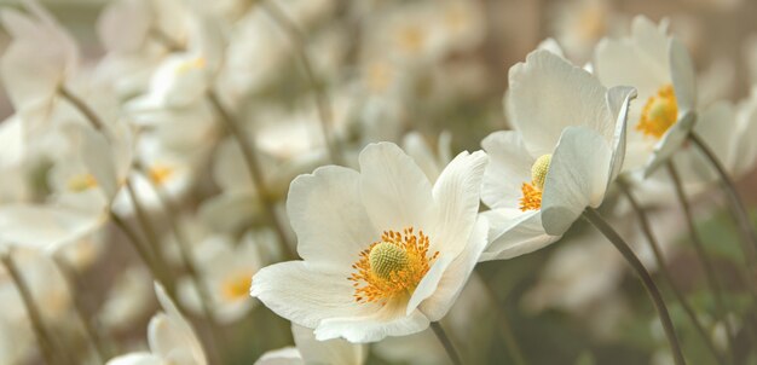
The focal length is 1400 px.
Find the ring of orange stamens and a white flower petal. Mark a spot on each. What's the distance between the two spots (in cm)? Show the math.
Ring of orange stamens: pixel (391, 266), depth ~ 26.9 cm
White flower petal: pixel (306, 293), depth ~ 26.6 cm
Difference in the image plane ~ 1.7 cm
Depth difference = 26.9 - 26.6 = 0.3 cm
Distance = sqrt(difference in the image plane**2 + depth difference**2) = sqrt(1.7**2 + 0.3**2) = 1.7 cm
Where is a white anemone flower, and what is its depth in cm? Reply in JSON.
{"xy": [377, 247], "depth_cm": 27.3}
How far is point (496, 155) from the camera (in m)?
0.282
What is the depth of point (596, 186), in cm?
25.3
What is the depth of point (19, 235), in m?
0.363
